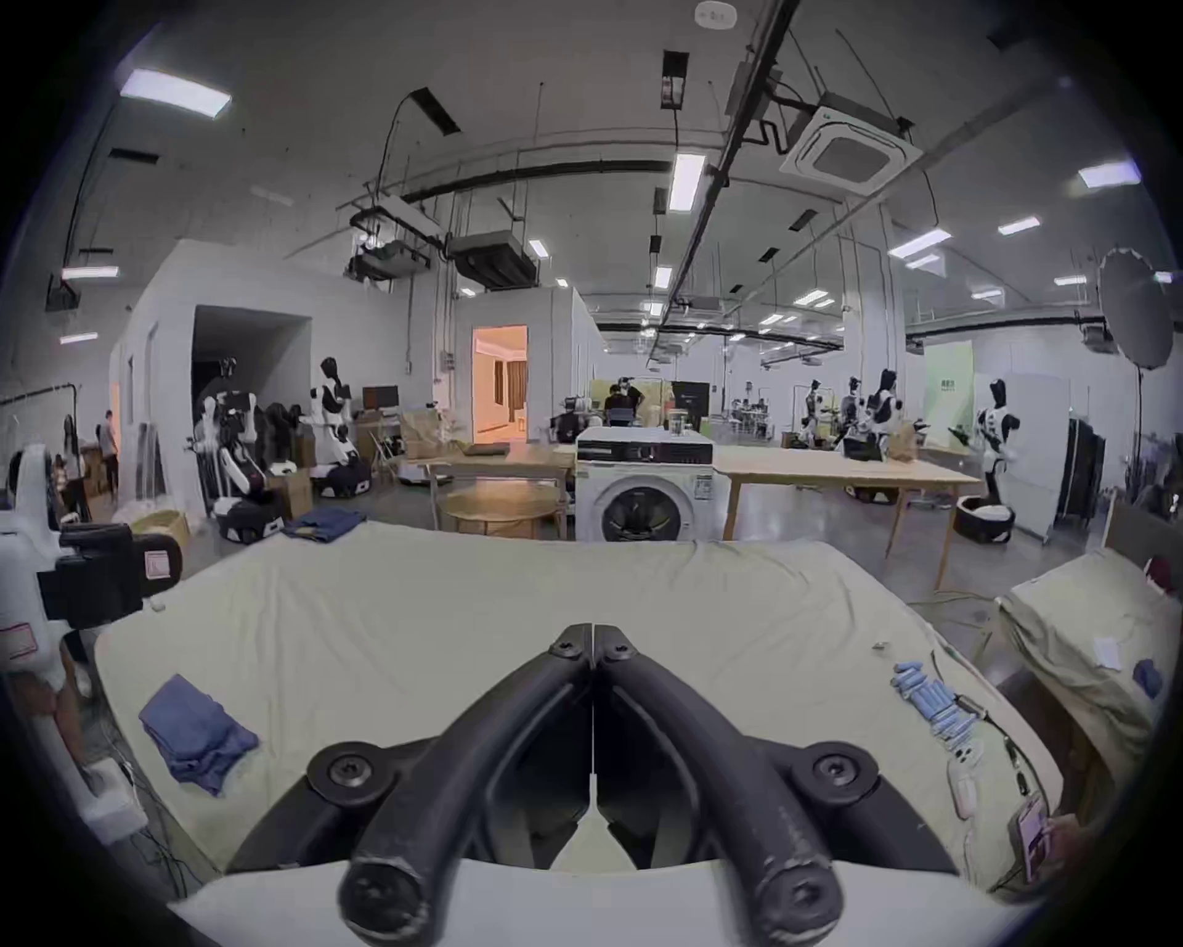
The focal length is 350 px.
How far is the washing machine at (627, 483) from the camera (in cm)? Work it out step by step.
Physical size ≈ 59.1 cm
Endpoints: (575, 483), (715, 483)
Apparent size = 715 − 575 = 140 px
Depth = focal length × physical size / apparent size = 350 × 59.1 / 140 = 147.8 cm
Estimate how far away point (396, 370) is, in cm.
544.3
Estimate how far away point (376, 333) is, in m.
4.886
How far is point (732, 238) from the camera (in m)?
6.747
